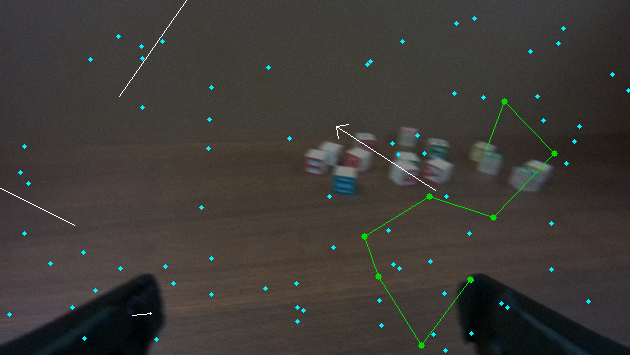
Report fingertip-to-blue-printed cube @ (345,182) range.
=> roughly 37.1 centimetres
